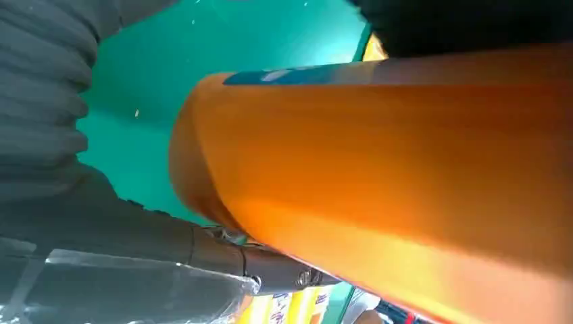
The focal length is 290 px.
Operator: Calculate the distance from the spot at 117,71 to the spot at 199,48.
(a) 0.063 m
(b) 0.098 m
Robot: (a)
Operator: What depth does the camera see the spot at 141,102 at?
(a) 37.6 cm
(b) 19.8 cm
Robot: (b)
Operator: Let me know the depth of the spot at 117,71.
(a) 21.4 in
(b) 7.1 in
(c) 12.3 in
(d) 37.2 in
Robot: (b)
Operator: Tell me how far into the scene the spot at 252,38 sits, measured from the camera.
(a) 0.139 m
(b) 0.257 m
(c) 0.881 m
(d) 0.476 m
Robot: (b)
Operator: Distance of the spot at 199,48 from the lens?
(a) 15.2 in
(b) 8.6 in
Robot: (b)
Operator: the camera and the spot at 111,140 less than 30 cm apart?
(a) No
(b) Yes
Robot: (b)
